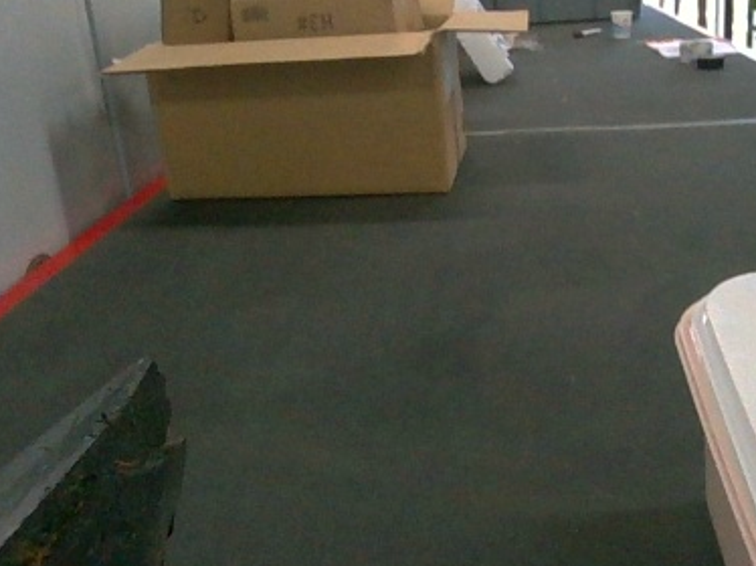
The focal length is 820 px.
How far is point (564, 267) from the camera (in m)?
0.965
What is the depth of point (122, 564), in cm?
8.4
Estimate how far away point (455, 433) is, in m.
0.666
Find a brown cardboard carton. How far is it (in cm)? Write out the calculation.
Position in the image: (193, 9)
Opposite edges: (160, 13), (229, 13)
Apparent size = 229 - 160 = 69 px
Physical size ≈ 11.1 cm
Depth = focal length × physical size / apparent size = 820 × 11.1 / 69 = 131.9 cm
